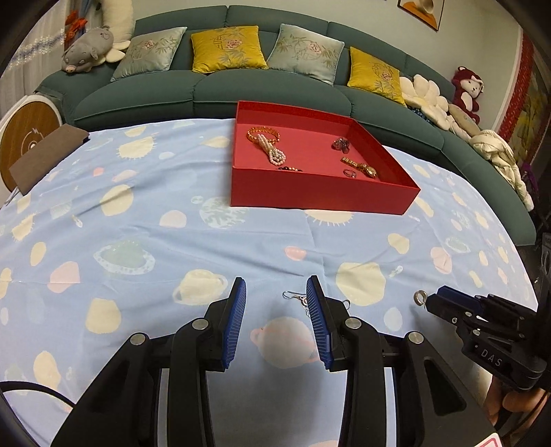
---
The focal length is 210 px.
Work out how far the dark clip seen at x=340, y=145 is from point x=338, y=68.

I get 45.6 inches.

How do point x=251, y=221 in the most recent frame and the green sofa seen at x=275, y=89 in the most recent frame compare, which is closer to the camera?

Point x=251, y=221 in the most recent frame is in front.

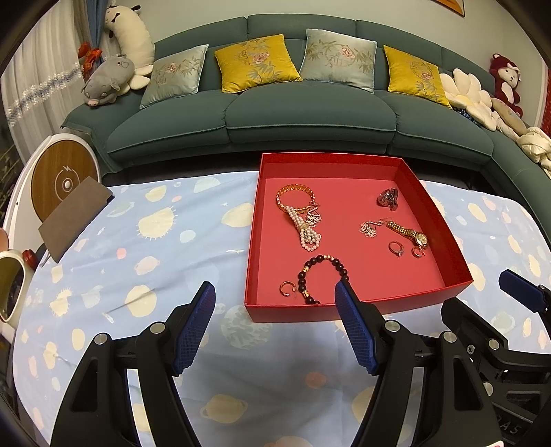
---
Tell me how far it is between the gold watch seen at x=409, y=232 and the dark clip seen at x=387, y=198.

About 2.5 inches, straight-line.

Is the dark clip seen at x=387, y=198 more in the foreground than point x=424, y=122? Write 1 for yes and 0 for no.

1

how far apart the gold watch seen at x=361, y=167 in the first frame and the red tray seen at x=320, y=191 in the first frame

Somewhere around 6.0 inches.

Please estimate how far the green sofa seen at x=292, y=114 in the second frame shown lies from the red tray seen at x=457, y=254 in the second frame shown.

About 28.8 inches apart.

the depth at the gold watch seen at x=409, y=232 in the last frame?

9.9 inches, roughly.

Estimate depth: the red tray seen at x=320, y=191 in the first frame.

About 8.6 inches from the camera.

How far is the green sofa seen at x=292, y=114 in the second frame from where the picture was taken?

It's 28.3 inches away.

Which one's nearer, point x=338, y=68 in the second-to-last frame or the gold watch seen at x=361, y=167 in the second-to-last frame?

That would be the gold watch seen at x=361, y=167 in the second-to-last frame.

